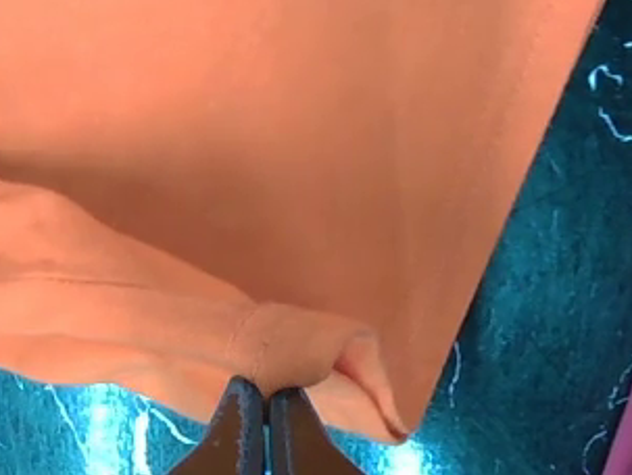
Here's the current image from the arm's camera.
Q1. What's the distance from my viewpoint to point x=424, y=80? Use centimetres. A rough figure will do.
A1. 23

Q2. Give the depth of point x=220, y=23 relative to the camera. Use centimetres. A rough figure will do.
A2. 23

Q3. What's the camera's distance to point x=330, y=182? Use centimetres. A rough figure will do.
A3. 24

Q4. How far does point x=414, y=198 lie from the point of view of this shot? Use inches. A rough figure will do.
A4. 9

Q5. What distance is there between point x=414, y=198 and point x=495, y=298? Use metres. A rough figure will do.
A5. 0.04

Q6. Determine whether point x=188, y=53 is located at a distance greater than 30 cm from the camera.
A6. No.

